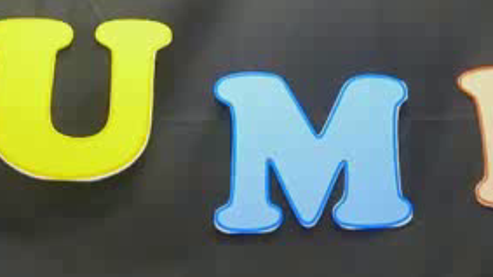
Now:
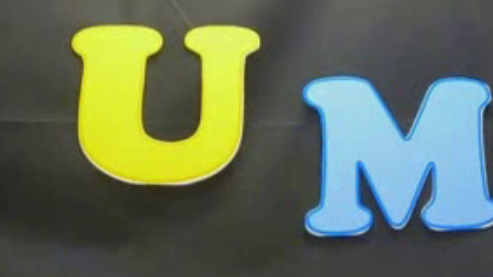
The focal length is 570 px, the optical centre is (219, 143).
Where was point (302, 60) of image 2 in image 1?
[215, 55]
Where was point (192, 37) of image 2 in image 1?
[103, 30]
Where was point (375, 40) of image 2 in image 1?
[291, 36]
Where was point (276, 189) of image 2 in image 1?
[185, 185]
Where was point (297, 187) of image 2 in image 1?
[206, 184]
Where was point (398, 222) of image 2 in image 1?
[308, 220]
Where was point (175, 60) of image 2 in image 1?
[85, 53]
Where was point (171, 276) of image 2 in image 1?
[79, 272]
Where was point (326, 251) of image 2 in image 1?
[235, 249]
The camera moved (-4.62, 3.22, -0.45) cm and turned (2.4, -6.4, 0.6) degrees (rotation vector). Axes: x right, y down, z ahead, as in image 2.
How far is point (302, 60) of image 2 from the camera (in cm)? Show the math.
In image 1: (215, 55)
Lens distortion: too large to triangulate
Depth by eye ≈ 95.3 cm
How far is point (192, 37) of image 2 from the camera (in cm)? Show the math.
In image 1: (103, 30)
Lens distortion: too large to triangulate
Depth by eye ≈ 95.4 cm
